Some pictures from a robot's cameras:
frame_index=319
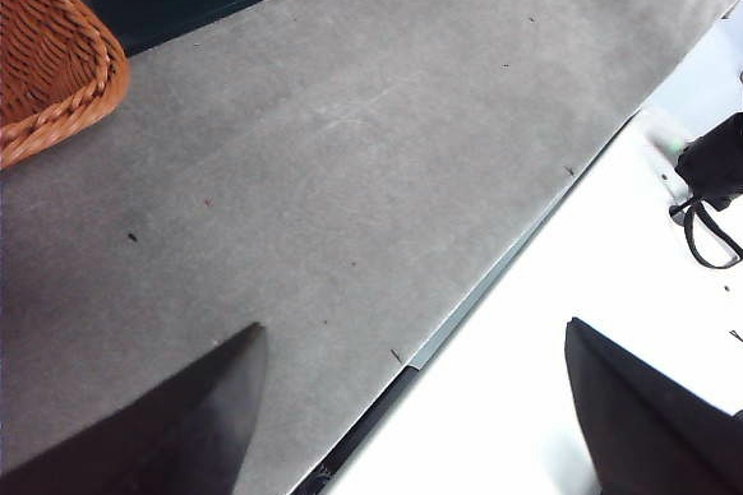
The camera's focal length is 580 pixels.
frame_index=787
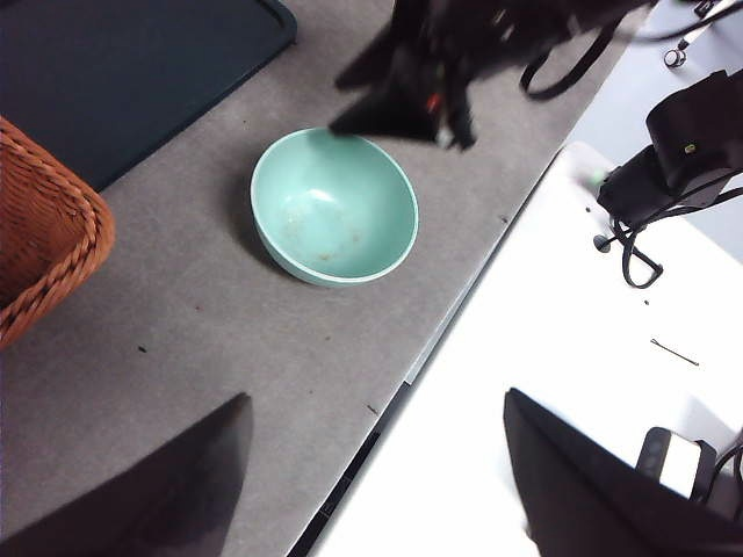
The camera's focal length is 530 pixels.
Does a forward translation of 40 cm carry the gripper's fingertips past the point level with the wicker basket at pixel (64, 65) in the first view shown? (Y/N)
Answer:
Y.
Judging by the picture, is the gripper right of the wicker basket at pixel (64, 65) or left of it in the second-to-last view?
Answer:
Right.
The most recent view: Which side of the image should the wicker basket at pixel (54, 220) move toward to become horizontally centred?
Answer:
Right.
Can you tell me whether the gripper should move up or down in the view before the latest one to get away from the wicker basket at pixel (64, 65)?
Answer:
Down.
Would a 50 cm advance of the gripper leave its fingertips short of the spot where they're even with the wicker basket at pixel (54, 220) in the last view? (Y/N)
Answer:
N.
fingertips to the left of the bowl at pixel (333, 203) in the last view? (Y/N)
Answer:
N.
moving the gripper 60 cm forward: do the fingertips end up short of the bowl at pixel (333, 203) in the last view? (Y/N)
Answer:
N.
